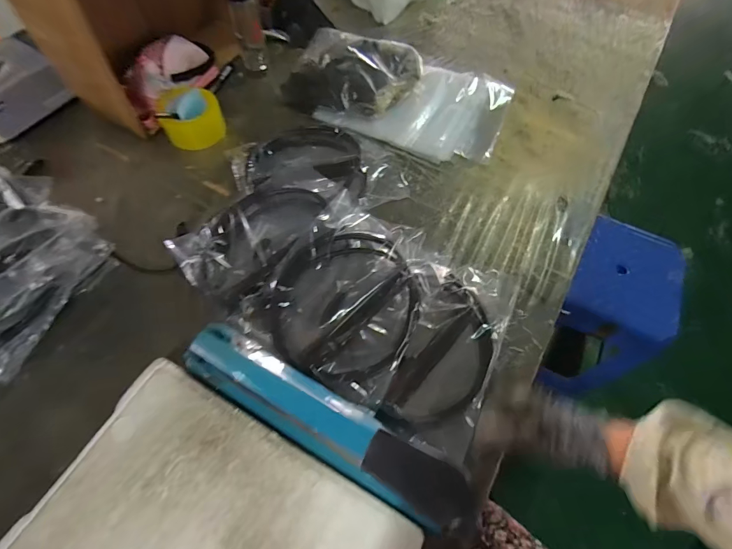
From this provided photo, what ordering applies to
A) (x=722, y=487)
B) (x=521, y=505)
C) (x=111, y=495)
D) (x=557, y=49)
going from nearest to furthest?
(x=722, y=487), (x=111, y=495), (x=557, y=49), (x=521, y=505)

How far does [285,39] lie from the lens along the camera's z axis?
89.7cm

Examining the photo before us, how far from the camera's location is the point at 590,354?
1297mm

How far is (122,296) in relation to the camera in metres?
0.61

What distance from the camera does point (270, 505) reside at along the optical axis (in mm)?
419

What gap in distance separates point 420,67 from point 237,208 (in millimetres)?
525

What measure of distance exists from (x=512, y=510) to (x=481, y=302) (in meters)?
0.99

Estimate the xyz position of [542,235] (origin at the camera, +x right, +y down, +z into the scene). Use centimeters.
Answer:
(32.2, -7.0, 66.6)

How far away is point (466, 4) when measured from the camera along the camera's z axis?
39.72 inches

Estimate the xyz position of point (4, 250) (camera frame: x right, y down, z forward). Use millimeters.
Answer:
(-450, -30, 455)

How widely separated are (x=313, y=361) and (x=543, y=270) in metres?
0.42

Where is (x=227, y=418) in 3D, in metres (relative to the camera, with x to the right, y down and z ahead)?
(-0.176, 0.183, 0.463)

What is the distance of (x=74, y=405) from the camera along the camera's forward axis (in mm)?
539

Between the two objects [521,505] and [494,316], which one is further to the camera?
[521,505]

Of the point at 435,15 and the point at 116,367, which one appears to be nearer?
the point at 116,367

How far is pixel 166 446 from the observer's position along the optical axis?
44.5 cm

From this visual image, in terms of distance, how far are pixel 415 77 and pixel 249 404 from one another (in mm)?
718

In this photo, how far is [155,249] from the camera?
0.63 meters

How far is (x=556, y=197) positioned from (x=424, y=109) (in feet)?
1.09

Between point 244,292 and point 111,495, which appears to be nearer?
point 111,495

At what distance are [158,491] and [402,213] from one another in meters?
0.55

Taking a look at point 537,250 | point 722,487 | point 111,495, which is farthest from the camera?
point 537,250

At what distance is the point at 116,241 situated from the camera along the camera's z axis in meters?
0.63
